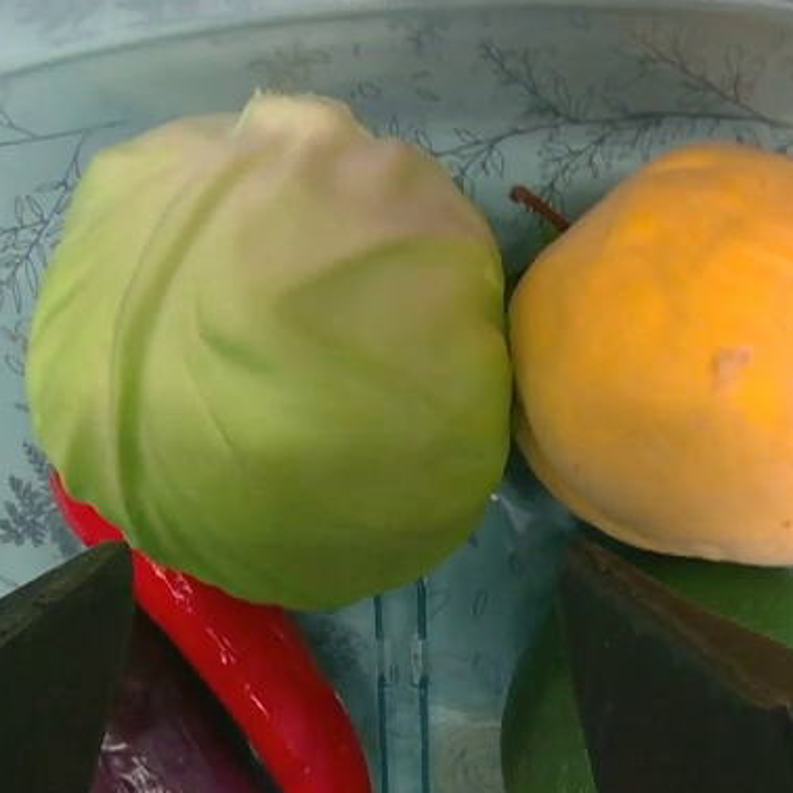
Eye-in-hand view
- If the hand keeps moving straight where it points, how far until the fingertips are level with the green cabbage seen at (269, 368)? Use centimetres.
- 0.9 cm
